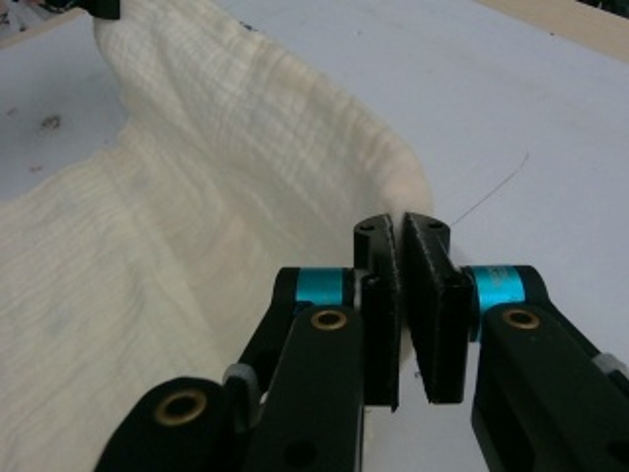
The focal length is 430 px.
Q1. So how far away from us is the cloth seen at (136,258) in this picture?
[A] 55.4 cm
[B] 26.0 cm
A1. B

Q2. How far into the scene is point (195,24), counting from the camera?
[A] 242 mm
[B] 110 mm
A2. A

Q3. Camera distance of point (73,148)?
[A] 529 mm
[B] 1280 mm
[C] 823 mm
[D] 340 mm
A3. D

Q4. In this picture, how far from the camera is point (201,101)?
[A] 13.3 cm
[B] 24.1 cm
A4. B

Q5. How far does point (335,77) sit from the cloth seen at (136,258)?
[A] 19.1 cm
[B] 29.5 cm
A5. A

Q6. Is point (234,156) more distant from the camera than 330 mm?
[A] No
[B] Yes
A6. A

